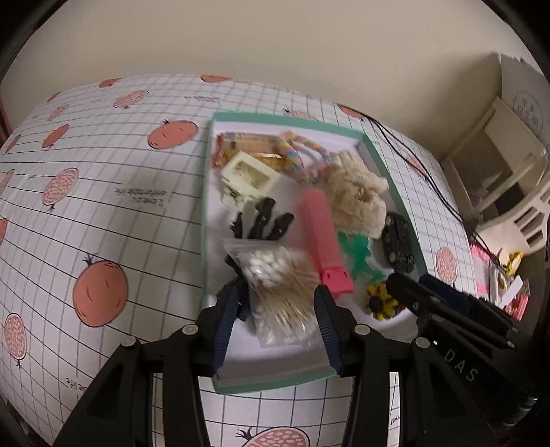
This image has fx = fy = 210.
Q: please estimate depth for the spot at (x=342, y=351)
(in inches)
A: 3 in.
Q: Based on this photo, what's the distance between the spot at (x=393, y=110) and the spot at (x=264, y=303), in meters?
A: 0.53 m.
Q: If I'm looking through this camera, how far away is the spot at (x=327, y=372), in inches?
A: 6 in.
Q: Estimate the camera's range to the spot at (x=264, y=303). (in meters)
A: 0.13 m.
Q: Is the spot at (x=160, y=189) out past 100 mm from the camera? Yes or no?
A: Yes.
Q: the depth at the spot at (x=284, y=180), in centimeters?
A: 24 cm.
